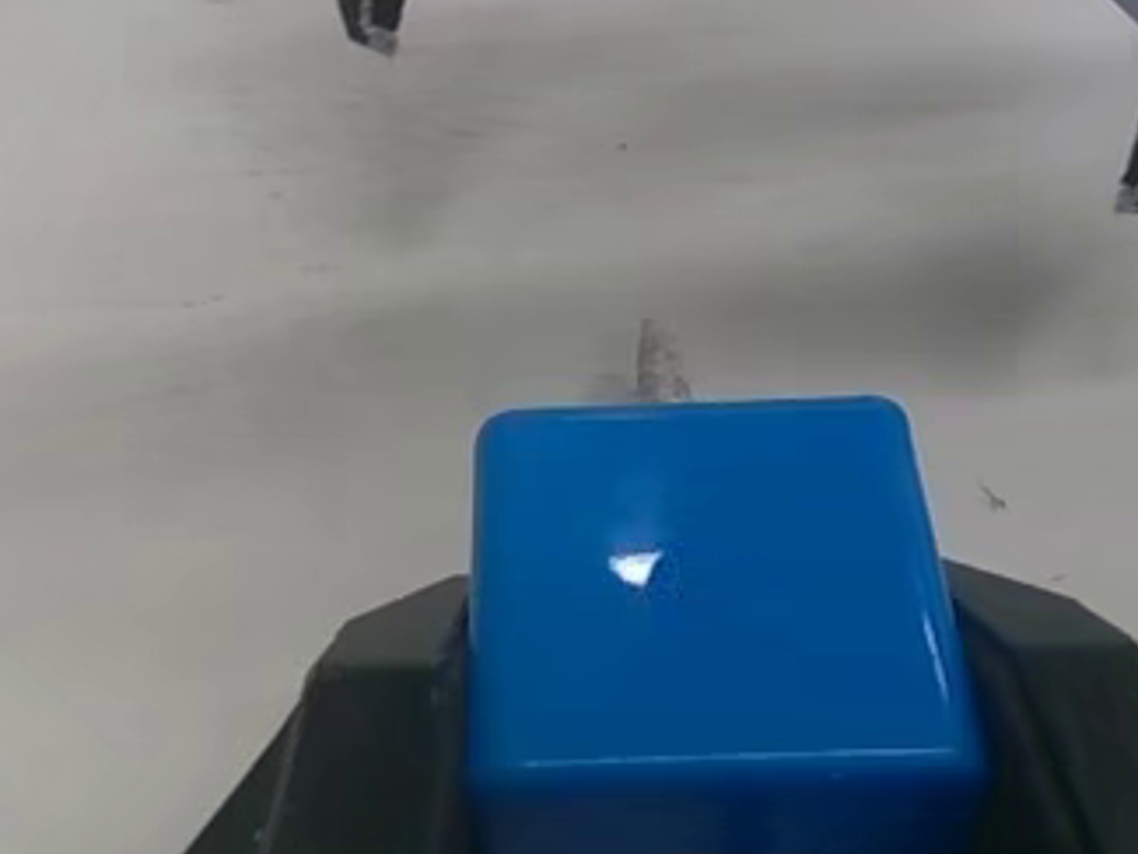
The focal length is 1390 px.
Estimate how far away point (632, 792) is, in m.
0.073
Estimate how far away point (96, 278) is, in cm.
15.3
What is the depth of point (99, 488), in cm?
12.9
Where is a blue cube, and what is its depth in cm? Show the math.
Position in the image: (719, 673)
Endpoints: (472, 711), (972, 694)
Span in pixels = sqrt((972 - 472)^2 + (711 - 694)^2) = 500 px
Physical span ≈ 2.7 cm
Depth = focal length * physical span / span in pixels = 1390 * 2.7 / 500 = 7.5 cm
